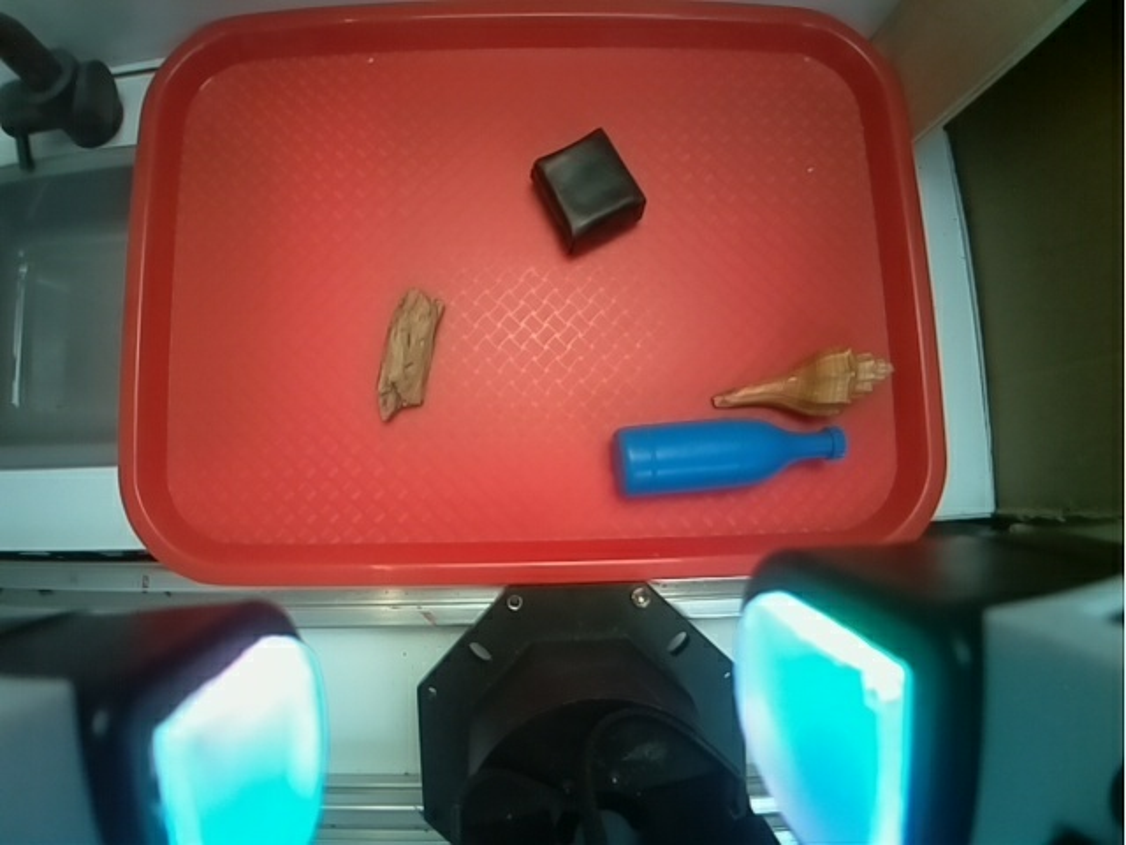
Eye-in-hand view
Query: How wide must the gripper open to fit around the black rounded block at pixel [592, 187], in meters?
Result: Something like 0.042 meters.
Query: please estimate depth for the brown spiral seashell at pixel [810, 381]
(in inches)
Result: It's about 10.9 inches away.
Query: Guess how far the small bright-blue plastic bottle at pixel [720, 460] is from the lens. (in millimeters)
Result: Close to 266 millimeters.
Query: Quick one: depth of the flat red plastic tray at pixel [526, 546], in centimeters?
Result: Somewhere near 28.0 centimeters.
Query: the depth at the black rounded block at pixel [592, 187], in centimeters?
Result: 27.4 centimeters, roughly.
